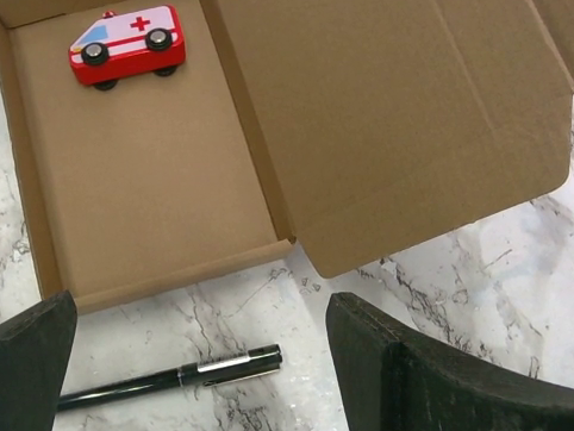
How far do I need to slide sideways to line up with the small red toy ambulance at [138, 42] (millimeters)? Left: 40 millimeters
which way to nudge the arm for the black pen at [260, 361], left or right Right
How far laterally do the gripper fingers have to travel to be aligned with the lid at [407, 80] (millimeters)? Right: 83 millimeters
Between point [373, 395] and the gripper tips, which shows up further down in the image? Point [373, 395]
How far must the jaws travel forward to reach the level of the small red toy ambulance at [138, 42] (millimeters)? 191 millimeters
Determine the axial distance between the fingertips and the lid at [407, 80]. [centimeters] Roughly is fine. 9 centimeters
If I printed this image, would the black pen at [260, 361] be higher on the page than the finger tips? No
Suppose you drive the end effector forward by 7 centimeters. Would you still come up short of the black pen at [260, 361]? No
